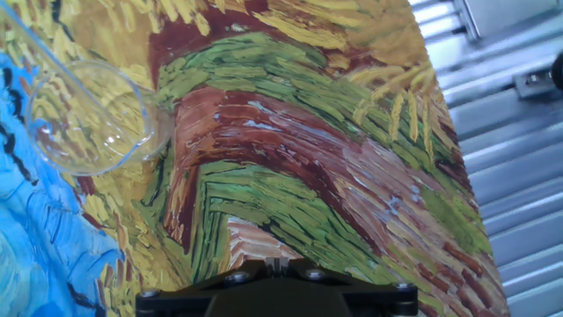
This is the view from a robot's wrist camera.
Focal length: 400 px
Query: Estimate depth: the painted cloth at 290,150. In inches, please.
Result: about 17.6 in
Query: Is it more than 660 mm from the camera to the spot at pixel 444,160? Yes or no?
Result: no
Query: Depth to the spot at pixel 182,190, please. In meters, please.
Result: about 0.441 m
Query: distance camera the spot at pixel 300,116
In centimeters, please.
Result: about 44.6 cm
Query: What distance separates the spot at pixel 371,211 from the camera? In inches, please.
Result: about 17.9 in
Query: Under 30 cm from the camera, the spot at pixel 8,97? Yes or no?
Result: no
